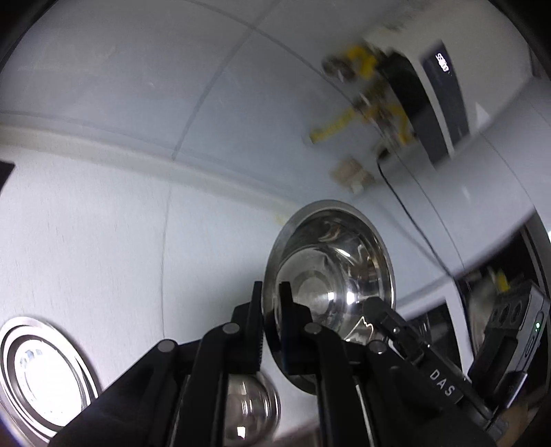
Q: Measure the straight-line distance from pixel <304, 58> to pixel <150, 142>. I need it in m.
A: 0.349 m
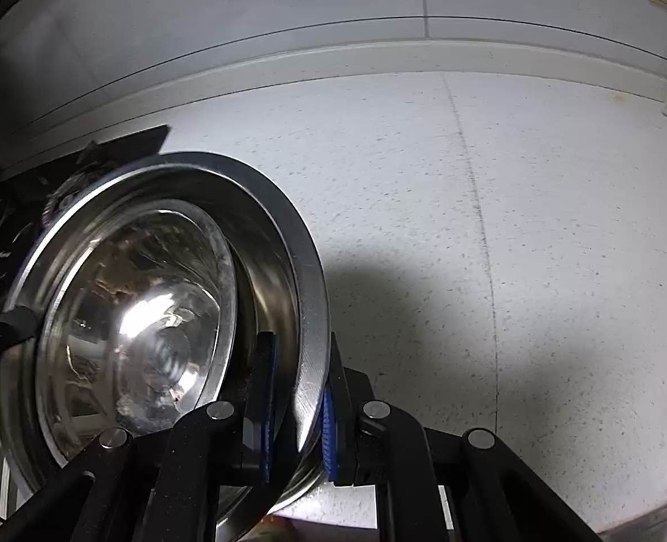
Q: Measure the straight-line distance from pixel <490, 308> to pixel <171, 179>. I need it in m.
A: 0.261 m
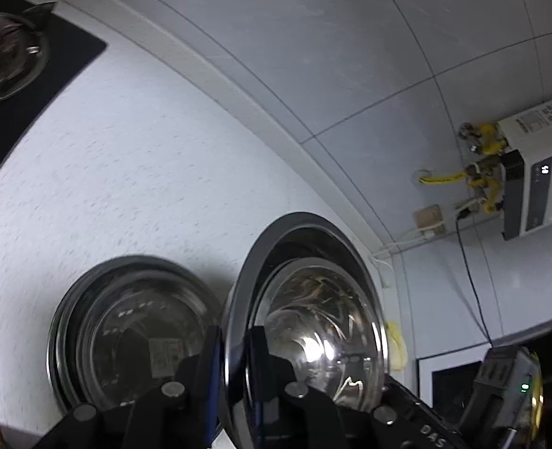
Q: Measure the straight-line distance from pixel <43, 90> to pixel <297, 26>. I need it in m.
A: 0.394 m
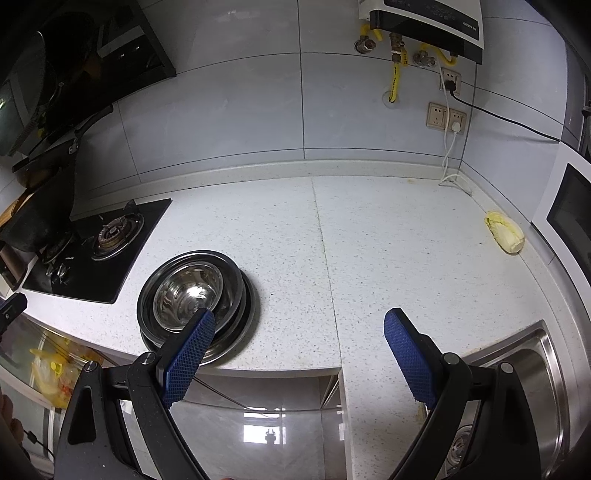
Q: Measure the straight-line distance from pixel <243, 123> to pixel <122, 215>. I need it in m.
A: 0.492 m
